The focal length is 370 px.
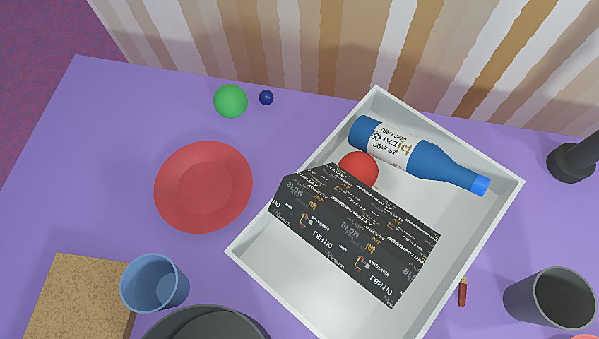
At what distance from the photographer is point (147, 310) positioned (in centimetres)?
53.5

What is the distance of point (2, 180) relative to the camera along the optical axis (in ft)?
5.068

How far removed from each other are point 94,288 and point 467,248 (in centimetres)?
61.3

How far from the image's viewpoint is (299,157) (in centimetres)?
72.0

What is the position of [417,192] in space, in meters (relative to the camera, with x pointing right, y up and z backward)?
(0.216, -0.042, -0.684)

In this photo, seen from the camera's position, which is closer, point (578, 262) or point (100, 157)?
point (578, 262)

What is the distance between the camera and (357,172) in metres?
0.621

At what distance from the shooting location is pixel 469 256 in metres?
0.568

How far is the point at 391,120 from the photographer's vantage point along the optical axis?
0.730m

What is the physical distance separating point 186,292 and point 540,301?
22.47 inches

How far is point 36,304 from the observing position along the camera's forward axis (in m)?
0.600

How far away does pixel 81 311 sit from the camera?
59.4 centimetres

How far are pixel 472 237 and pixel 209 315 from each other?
1.503 ft

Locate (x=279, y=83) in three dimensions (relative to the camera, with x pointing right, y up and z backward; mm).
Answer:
(-53, 227, -990)

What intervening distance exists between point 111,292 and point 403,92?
2.451 feet

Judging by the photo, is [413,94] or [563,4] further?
[413,94]

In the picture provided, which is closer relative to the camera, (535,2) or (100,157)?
(535,2)
